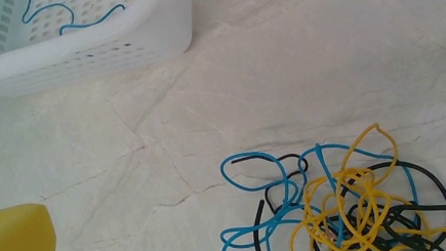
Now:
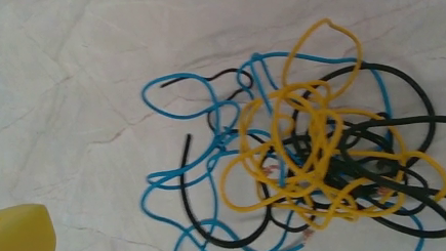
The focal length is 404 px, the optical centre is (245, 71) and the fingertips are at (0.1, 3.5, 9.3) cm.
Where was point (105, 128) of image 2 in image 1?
[171, 193]
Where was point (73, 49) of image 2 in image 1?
[151, 124]
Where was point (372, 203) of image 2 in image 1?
out of view
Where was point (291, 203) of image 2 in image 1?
out of view
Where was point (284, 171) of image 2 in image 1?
[340, 236]
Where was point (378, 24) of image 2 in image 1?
[409, 132]
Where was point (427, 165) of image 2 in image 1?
out of view
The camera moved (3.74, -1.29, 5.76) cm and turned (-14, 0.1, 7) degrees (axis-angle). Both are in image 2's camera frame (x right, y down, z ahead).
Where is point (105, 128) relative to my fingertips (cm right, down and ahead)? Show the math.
In image 1: (171, 193)
Lens distortion: small
With the camera's turn undone = (171, 193) rotated by (14, -0.1, -7) degrees = (182, 99)
Parallax in x = 182 - 105 = 77 px
Pixels from centre = 182 - 245 = -63 px
Depth = (focal length * move right - pixels from centre * move ahead) / parallax = (404 * 3.74 - (-63) * 5.76) / 77 = (1510.96 - (-362.88)) / 77 = 1873.84 / 77 = 24.3 cm
Right of the camera = (x - centre x) * depth / focal length = (105 - 245) * 24.3 / 404 = -8.4 cm
Down from the camera = (y - centre y) * depth / focal length = (128 - 71) * 24.3 / 404 = 3.4 cm
From the fingertips = (right, down, depth) - fingertips = (-8.4, 3.4, 24.3) - (0.1, 3.5, 9.3) = (-8.5, -0.1, 15.0) cm
Would closing now pinch that exact spot? no
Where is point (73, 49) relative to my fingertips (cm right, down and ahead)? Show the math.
In image 1: (151, 124)
Lens distortion: small
With the camera's turn undone = (151, 124) rotated by (14, -0.1, -7) degrees = (152, 36)
Parallax in x = 152 - 73 = 79 px
Pixels from centre = 152 - 245 = -93 px
Depth = (focal length * move right - pixels from centre * move ahead) / parallax = (404 * 3.74 - (-93) * 5.76) / 79 = (1510.96 - (-535.68)) / 79 = 2046.64 / 79 = 25.9 cm
Right of the camera = (x - centre x) * depth / focal length = (73 - 245) * 25.9 / 404 = -11.0 cm
Down from the camera = (y - centre y) * depth / focal length = (49 - 71) * 25.9 / 404 = -1.4 cm
From the fingertips = (right, down, depth) - fingertips = (-11.0, -1.4, 25.9) - (0.1, 3.5, 9.3) = (-11.1, -4.9, 16.6) cm
Would closing now pinch that exact spot? no
